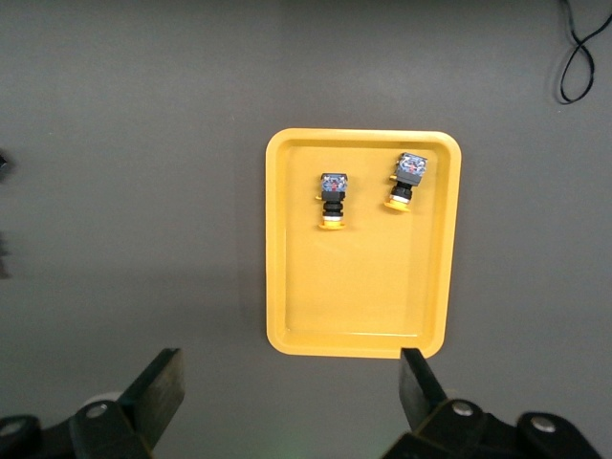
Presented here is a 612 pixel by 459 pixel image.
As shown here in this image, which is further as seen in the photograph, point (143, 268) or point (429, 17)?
point (143, 268)

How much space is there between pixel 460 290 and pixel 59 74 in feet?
2.22

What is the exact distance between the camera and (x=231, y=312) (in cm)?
59.1

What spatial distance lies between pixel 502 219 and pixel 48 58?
701 millimetres

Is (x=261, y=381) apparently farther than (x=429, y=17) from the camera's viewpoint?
Yes

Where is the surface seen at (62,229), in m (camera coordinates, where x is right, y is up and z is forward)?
(-0.389, 0.003, 0.579)

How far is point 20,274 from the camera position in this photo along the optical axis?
599mm

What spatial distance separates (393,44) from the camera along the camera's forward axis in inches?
19.79

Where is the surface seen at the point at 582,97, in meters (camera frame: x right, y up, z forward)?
(0.376, 0.184, 0.503)

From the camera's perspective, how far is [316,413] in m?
0.62

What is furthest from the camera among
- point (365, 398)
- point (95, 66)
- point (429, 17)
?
point (365, 398)

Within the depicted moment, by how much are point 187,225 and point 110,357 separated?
27.3 cm

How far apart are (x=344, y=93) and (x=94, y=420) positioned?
0.50 meters

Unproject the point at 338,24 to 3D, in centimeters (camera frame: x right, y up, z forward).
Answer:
(4.0, 28.2, 50.1)

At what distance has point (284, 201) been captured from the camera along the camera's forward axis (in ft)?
1.79

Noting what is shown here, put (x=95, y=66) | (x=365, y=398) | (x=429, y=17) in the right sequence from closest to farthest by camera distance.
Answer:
(x=429, y=17)
(x=95, y=66)
(x=365, y=398)

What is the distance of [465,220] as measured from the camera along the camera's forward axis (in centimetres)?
54.3

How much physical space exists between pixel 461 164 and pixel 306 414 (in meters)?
0.47

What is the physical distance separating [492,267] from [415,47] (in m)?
0.34

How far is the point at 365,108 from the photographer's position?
521 millimetres

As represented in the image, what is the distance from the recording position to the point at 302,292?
1.888ft

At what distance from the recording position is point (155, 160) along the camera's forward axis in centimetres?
55.0

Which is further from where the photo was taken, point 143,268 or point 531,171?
point 143,268
